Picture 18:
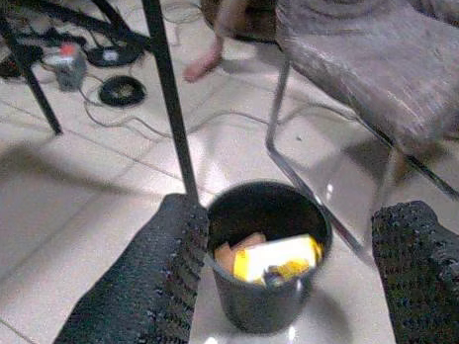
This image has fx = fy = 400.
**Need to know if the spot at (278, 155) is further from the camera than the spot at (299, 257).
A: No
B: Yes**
B

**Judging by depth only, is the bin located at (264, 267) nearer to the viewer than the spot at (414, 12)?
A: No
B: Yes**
B

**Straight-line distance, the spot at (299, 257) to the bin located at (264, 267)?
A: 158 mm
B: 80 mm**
B

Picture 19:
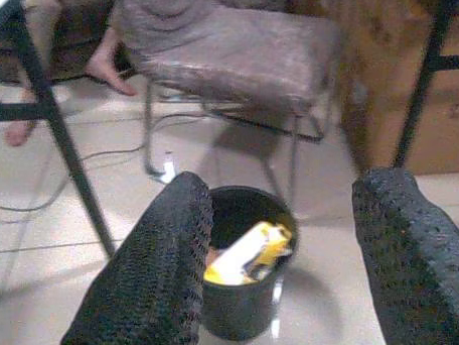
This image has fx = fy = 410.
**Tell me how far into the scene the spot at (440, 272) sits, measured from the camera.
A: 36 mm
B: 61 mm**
B

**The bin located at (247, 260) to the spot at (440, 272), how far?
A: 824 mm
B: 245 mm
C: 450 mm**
A

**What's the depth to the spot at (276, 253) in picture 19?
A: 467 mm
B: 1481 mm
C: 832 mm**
C

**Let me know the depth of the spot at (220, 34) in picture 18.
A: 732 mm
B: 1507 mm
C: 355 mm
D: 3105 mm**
B

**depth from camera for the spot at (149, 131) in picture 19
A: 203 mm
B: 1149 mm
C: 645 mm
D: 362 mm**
B

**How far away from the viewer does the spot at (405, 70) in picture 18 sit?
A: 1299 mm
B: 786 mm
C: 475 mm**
B

